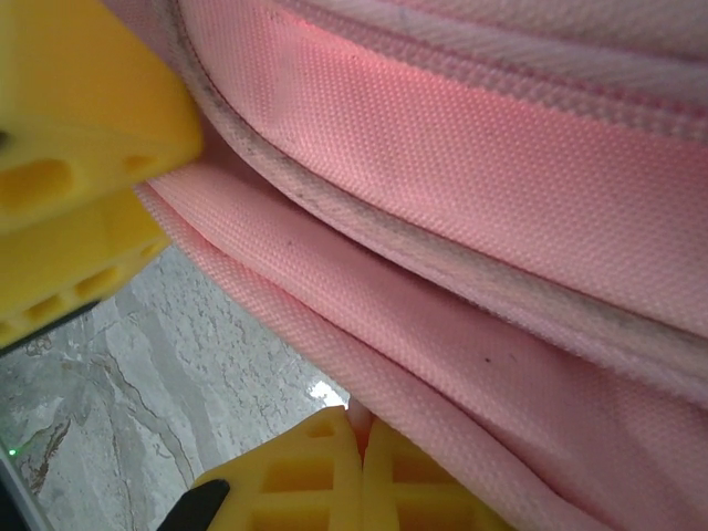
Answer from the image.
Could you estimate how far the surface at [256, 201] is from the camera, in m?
About 0.072 m
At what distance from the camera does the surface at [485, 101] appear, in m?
About 0.060 m
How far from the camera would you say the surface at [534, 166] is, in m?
About 0.060 m
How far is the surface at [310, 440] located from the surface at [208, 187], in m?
About 0.047 m
